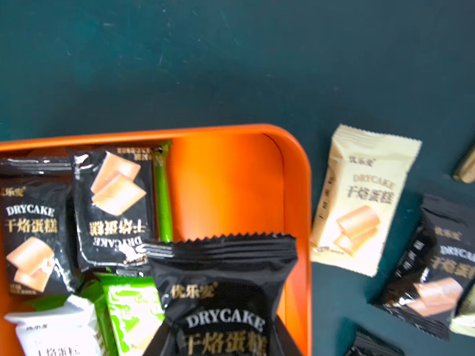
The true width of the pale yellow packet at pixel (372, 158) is 5 centimetres.
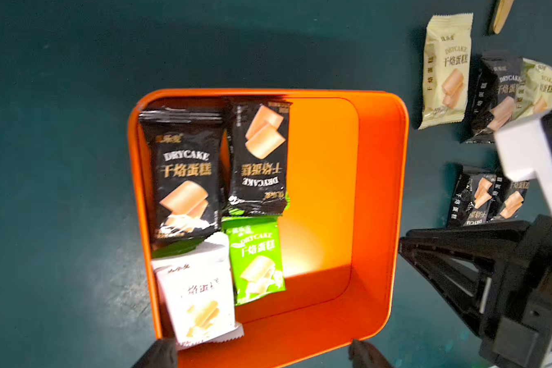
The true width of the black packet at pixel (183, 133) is 4 centimetres.
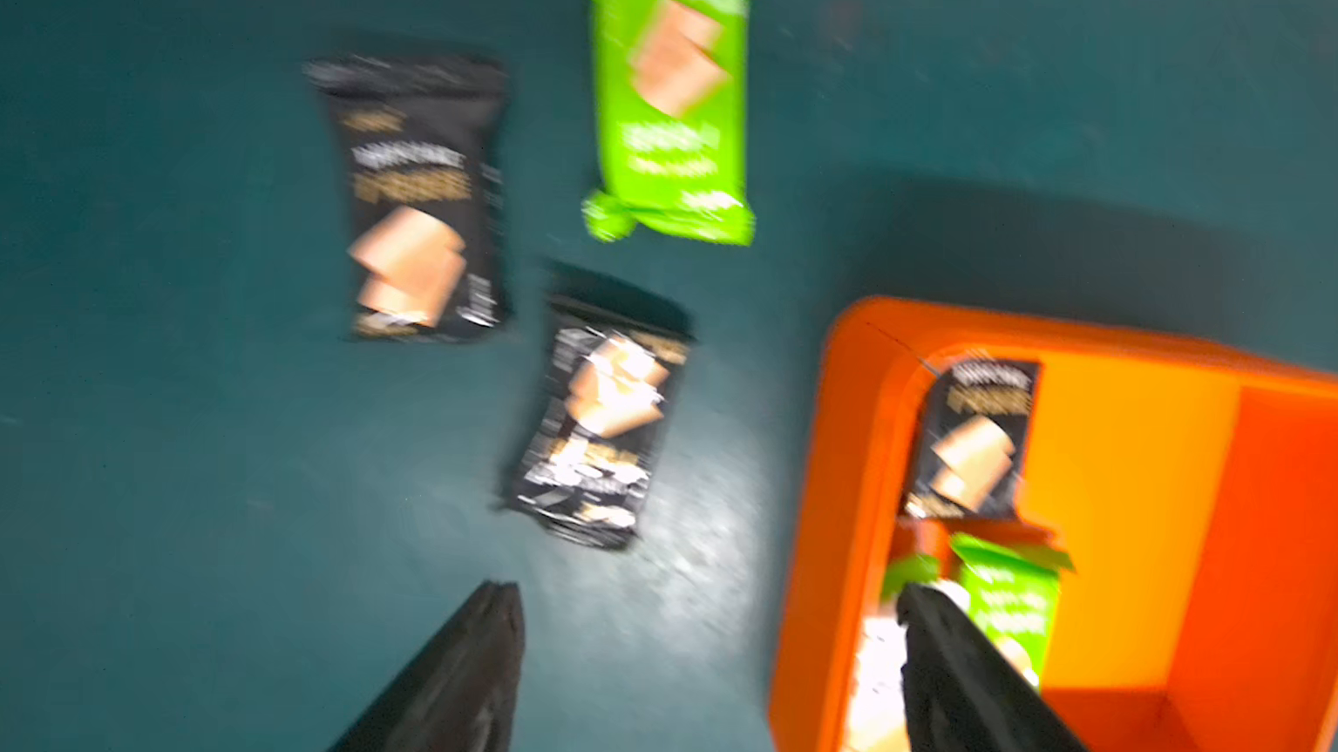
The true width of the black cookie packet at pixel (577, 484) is 4 centimetres.
